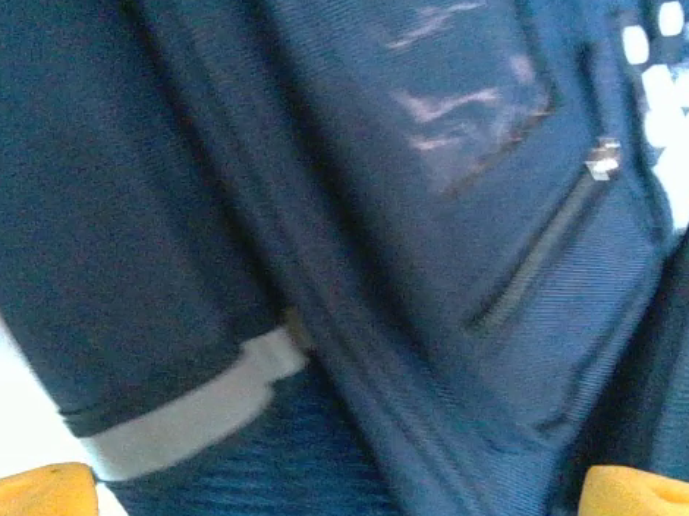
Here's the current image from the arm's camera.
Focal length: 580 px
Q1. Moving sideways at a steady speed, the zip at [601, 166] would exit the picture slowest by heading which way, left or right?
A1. Left.

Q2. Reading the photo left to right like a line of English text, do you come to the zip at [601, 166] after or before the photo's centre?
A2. After.

